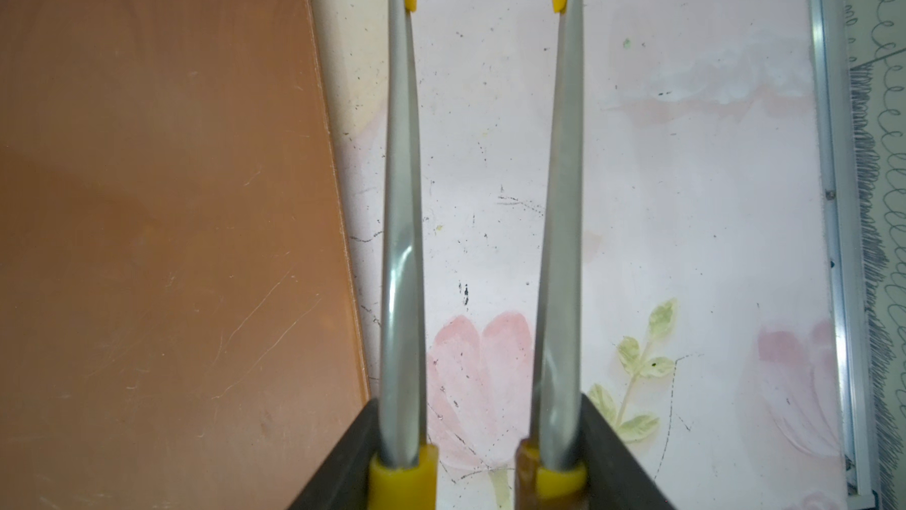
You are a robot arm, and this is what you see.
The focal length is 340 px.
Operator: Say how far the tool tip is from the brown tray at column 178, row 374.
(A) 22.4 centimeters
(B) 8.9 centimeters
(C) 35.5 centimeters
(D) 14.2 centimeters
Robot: (A) 22.4 centimeters
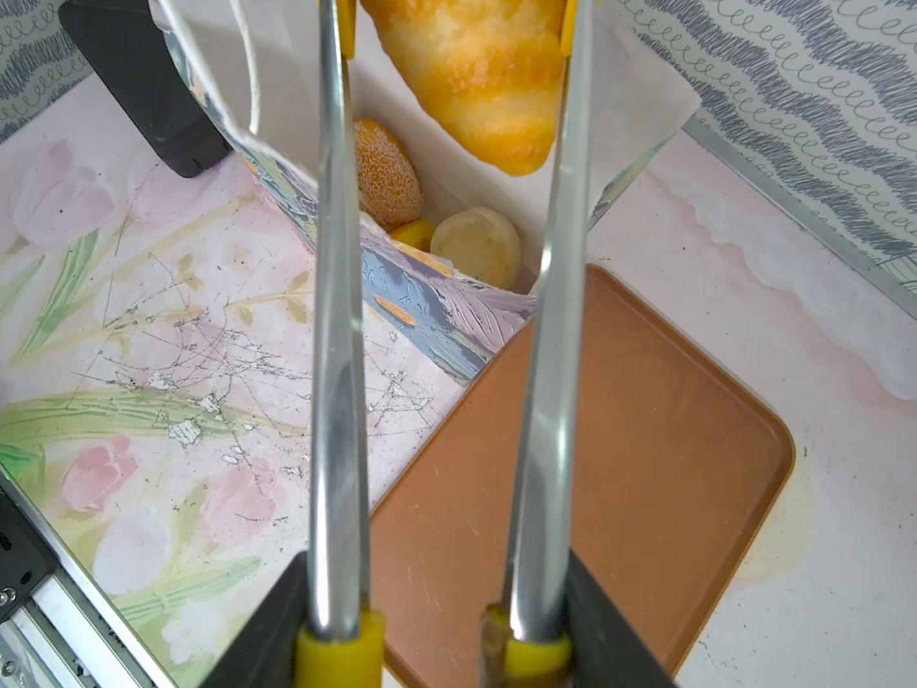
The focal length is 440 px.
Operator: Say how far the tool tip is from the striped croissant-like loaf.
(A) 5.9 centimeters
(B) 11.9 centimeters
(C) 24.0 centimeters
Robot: (B) 11.9 centimeters
